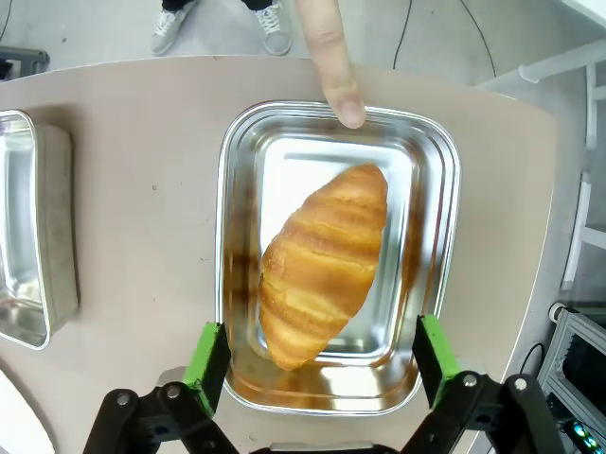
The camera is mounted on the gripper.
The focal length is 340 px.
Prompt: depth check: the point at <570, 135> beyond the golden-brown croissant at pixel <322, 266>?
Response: yes

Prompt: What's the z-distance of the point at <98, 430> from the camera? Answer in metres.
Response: 0.067 m

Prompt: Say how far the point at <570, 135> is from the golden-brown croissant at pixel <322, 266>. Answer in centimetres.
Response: 135.8 cm

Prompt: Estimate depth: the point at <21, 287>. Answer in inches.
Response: 9.9 in

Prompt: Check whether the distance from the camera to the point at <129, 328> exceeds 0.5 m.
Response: no

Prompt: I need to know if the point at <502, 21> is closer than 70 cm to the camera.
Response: no

